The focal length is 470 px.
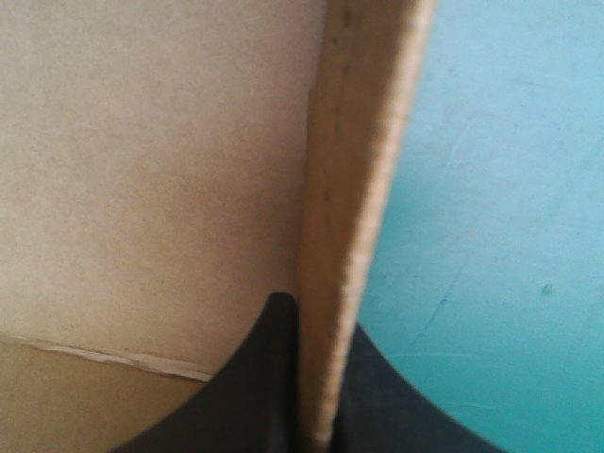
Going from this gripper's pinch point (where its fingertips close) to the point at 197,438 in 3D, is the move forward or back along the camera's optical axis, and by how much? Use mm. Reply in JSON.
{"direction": "back", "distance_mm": 61}

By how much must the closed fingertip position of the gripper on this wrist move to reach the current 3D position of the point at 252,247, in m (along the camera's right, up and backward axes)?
(-0.017, 0.018, -0.030)

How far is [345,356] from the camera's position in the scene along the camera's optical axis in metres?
0.084

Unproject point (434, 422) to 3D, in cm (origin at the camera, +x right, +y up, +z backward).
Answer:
(1.9, -3.1, -6.8)

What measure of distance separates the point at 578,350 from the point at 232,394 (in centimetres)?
15.8

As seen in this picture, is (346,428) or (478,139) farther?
(478,139)

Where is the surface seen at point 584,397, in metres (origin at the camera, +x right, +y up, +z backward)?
(0.111, -0.075, -0.183)

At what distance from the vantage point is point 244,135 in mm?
141

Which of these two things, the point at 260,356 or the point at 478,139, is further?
the point at 478,139

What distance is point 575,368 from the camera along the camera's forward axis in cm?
18.1

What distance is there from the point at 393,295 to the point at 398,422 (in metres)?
0.111

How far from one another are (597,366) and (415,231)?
0.295ft

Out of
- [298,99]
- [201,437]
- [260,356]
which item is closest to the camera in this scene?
[201,437]

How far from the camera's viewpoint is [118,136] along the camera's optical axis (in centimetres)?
14.4

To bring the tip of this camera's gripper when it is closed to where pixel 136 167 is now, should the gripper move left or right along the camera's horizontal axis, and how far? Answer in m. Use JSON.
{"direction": "left", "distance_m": 0.052}

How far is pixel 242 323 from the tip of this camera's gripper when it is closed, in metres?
0.045

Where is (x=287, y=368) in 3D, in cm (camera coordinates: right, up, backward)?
(-0.3, -3.0, -8.7)

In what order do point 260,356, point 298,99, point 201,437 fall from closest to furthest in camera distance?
point 201,437 → point 260,356 → point 298,99

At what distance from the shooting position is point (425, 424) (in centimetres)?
6.7

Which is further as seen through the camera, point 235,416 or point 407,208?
point 407,208

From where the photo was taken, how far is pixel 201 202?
0.147 m

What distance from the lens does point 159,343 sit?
0.535 feet

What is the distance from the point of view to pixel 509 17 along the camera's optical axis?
0.490 feet

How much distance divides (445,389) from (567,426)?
51 millimetres

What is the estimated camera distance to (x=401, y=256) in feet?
0.562

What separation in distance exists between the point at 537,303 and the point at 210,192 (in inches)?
4.95
